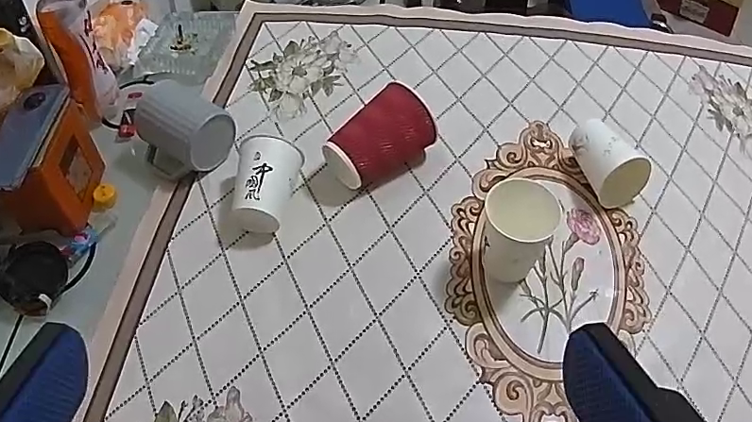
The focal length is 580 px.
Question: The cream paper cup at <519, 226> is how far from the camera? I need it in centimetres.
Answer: 52.0 centimetres

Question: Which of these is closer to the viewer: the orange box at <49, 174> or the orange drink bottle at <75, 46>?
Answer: the orange box

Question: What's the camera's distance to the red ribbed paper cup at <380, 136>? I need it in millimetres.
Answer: 645 millimetres

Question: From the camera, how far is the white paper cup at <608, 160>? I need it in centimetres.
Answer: 59.5 centimetres

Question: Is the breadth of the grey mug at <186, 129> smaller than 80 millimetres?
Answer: no

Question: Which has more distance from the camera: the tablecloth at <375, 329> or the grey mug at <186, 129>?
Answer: the grey mug

